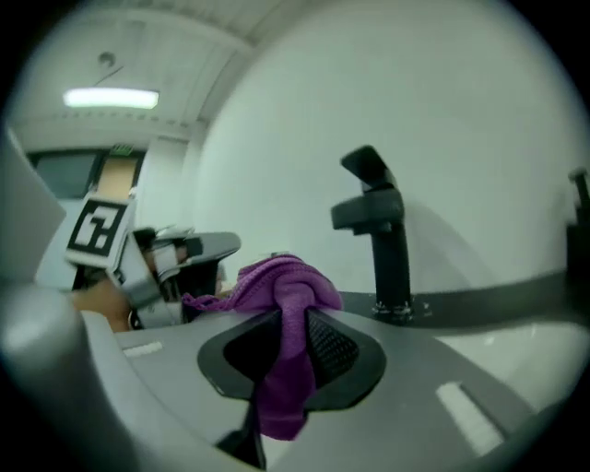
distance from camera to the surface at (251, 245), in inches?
It's about 19.8 inches away.
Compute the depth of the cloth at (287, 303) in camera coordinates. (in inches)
3.8 inches from the camera.
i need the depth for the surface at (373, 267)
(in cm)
Estimated at 22.0 centimeters.
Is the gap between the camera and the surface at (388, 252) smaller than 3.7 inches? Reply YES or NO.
NO
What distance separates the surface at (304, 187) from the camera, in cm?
About 32.6 centimeters.
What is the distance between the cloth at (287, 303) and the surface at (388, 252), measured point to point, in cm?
roughly 12.5 centimeters
